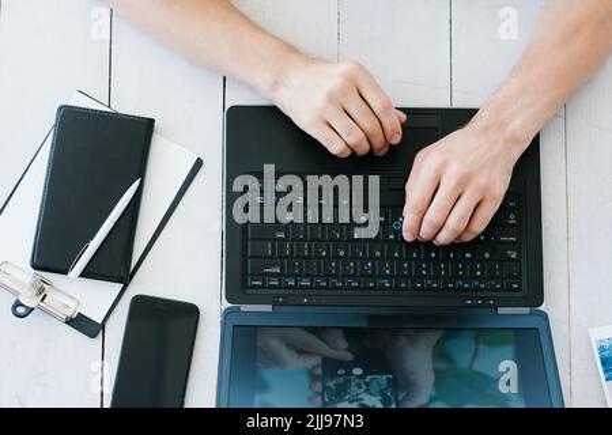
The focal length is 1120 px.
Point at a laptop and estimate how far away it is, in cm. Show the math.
Position in the image: (373, 280)
Edge pixels: (226, 215), (555, 364)
Span in pixels = √((555 − 226)² + (364 − 215)²) = 361 px
Real span ≈ 39.0 cm
Distance from the camera = focal length × real span / span in pixels = 1120 × 39.0 / 361 = 121.0 cm
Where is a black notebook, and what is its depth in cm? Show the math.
Position in the image: (91, 190)
Edge pixels: (82, 275), (106, 112)
Span in pixels = √((106 − 82)² + (275 − 112)²) = 165 px
Real span ≈ 17.9 cm
Distance from the camera = focal length × real span / span in pixels = 1120 × 17.9 / 165 = 121.5 cm
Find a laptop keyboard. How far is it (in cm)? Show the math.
Position in the image: (384, 256)
Edge pixels: (248, 256), (520, 256)
Span in pixels = 520 − 248 = 272 px
Real span ≈ 29.3 cm
Distance from the camera = focal length × real span / span in pixels = 1120 × 29.3 / 272 = 120.6 cm
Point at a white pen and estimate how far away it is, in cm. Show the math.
Position in the image: (102, 231)
Edge pixels: (71, 279), (139, 178)
Span in pixels = √((139 − 71)² + (279 − 178)²) = 122 px
Real span ≈ 13.1 cm
Distance from the camera = focal length × real span / span in pixels = 1120 × 13.1 / 122 = 120.3 cm
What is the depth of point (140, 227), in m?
1.23
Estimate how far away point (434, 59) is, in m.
1.26
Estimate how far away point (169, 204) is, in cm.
123.6
